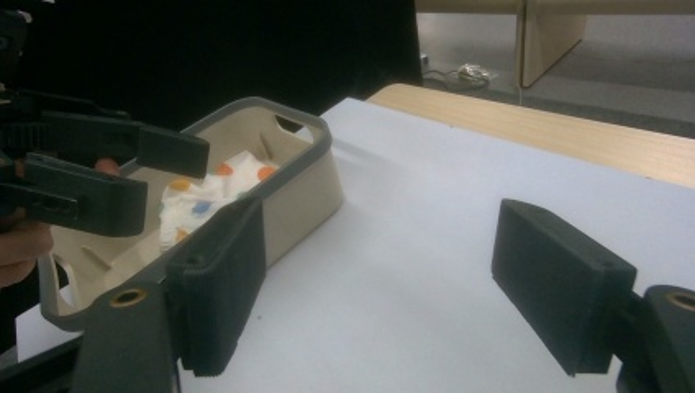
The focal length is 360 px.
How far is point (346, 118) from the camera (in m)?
0.518
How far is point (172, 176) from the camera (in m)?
0.422
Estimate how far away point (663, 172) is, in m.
0.326
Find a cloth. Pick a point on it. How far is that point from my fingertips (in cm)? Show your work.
Where the fingertips would meet: at (374, 223), depth ~ 11.2 cm
Cloth: at (192, 200), depth ~ 41.2 cm
Ahead = object depth - fingertip depth = 41.2 - 11.2 = 30.0 cm
Right of the fingertips ~ -18.7 cm
Down from the fingertips ~ -0.5 cm
Straight-line distance = sqrt(ahead**2 + right**2 + down**2) = sqrt(30.0**2 + (-18.7)**2 + (-0.5)**2) = 35.4 cm
